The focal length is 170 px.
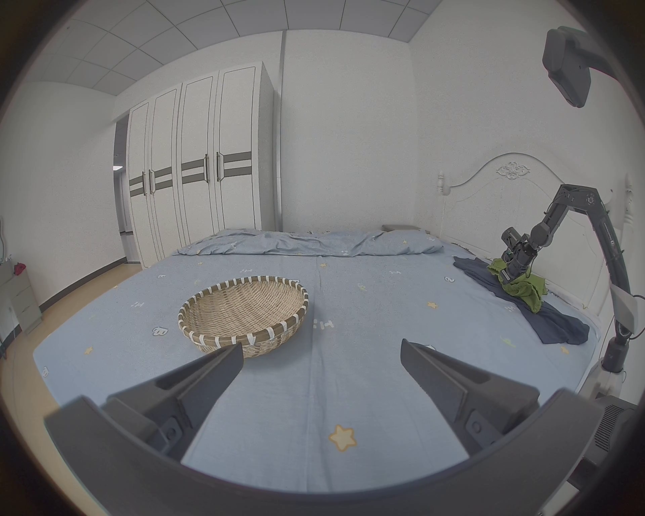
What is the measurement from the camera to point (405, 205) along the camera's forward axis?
1854 mm

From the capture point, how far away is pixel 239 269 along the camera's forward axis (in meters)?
0.70

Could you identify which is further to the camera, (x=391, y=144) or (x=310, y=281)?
(x=391, y=144)

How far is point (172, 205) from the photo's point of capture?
1242 mm

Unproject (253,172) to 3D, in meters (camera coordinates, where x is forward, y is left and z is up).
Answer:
(1.227, 0.534, 0.669)

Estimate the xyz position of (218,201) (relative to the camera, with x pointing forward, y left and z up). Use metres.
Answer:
(1.277, 0.862, 0.470)

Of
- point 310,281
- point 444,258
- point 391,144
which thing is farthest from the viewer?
point 391,144

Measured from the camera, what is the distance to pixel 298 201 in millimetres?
1807

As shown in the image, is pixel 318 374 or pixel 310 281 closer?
pixel 318 374

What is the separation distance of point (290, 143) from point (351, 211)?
0.97 metres

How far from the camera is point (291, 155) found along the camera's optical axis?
1.65 meters

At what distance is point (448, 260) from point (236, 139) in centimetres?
168.3

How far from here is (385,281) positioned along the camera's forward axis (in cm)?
60.6

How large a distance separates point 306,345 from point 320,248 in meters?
0.61

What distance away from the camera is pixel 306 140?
1.60 m

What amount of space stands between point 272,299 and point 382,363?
31.2 cm

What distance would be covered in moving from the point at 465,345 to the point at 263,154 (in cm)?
170.9

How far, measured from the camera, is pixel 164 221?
50.46 inches

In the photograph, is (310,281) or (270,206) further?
(270,206)

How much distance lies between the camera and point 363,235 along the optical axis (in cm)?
101.1

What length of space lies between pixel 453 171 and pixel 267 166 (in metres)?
1.61

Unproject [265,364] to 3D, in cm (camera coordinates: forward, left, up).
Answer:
(28.0, 10.4, -19.4)

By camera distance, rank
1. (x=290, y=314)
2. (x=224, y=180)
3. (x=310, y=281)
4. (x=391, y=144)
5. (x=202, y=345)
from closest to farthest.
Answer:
(x=202, y=345)
(x=290, y=314)
(x=310, y=281)
(x=224, y=180)
(x=391, y=144)
